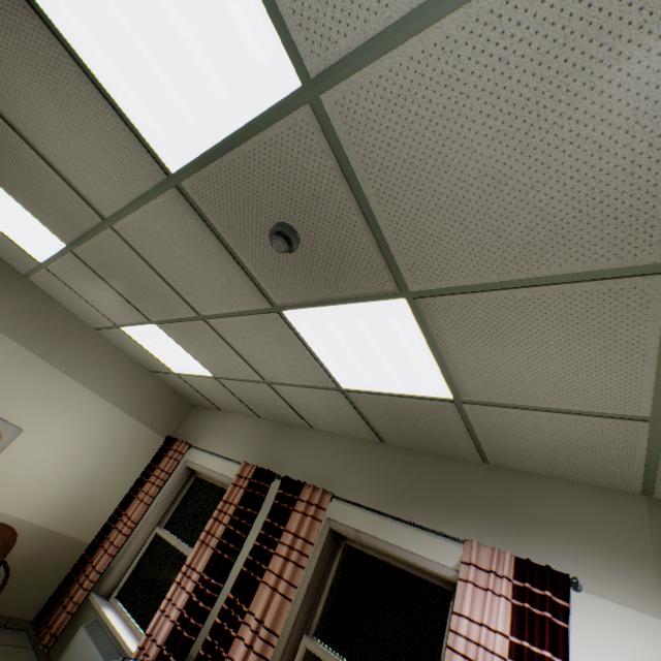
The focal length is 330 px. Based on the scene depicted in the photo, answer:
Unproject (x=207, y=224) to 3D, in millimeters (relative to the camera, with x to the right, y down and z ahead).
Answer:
(-743, -637, 1990)

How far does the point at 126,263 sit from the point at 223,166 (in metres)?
1.73

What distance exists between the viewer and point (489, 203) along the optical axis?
4.02ft

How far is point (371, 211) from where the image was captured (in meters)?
1.47

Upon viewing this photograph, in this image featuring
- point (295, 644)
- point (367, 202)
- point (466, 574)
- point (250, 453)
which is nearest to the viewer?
point (367, 202)

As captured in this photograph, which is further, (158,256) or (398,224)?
(158,256)

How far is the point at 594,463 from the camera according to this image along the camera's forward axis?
86.4 inches

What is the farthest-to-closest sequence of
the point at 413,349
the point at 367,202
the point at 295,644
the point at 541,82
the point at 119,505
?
the point at 119,505 → the point at 295,644 → the point at 413,349 → the point at 367,202 → the point at 541,82

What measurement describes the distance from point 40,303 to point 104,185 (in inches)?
130

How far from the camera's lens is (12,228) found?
3.25 metres

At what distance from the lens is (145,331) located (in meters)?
3.94

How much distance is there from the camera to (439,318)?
1.78m

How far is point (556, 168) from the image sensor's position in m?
1.06

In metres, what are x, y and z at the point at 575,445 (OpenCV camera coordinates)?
(1.58, 0.74, 2.13)

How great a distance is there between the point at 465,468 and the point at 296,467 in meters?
1.87

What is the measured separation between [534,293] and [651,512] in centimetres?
199

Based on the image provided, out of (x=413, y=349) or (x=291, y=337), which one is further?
(x=291, y=337)

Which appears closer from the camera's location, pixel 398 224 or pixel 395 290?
pixel 398 224

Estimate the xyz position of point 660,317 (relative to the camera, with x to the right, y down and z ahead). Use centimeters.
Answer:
(128, -5, 128)

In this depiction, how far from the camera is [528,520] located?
2.47m

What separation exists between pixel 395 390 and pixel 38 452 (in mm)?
4741

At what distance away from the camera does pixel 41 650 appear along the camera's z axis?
3.80 meters

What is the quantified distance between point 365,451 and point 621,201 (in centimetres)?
308
